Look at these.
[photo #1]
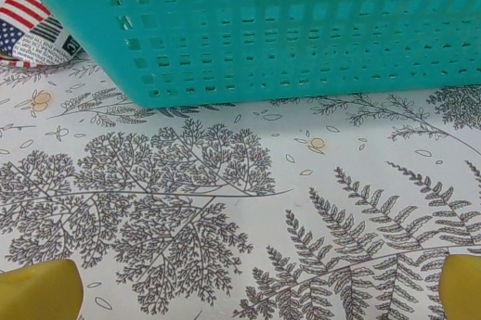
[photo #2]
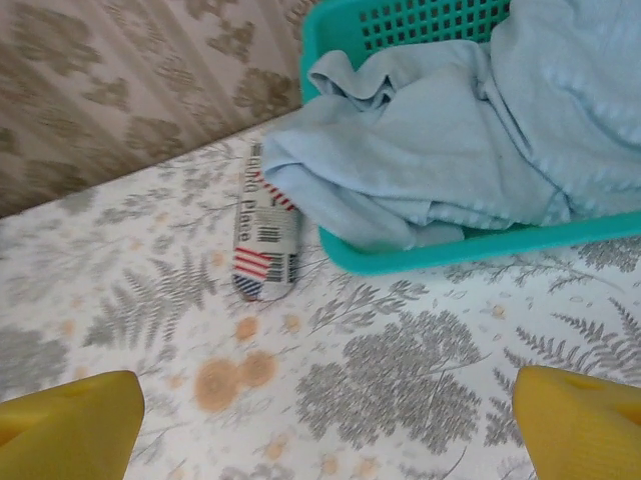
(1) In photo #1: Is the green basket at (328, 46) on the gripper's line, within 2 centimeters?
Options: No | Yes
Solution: No
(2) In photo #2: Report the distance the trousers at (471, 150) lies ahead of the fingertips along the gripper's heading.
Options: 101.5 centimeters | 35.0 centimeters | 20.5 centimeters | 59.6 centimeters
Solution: 20.5 centimeters
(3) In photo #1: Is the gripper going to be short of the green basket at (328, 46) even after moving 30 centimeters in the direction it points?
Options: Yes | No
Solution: No
